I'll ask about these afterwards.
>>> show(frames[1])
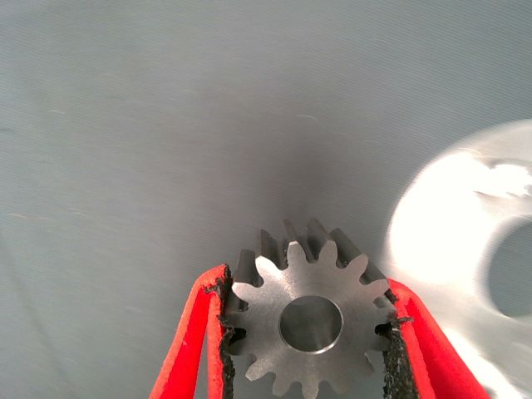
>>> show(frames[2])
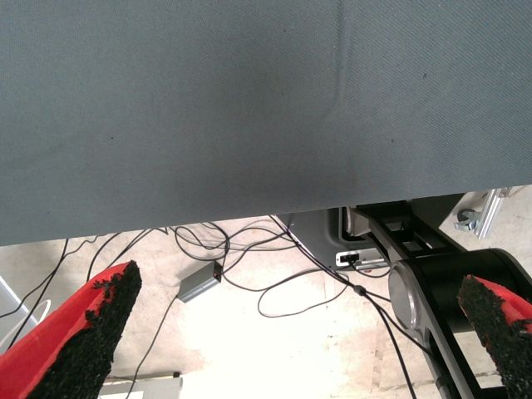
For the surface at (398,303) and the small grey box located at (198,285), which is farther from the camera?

The small grey box located at (198,285) is farther.

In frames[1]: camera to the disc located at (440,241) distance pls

I'd estimate 14.8 cm.

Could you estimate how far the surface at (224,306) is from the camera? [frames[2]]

Around 154.7 cm.

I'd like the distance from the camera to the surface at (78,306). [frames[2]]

The surface at (78,306) sits about 7.3 cm away.

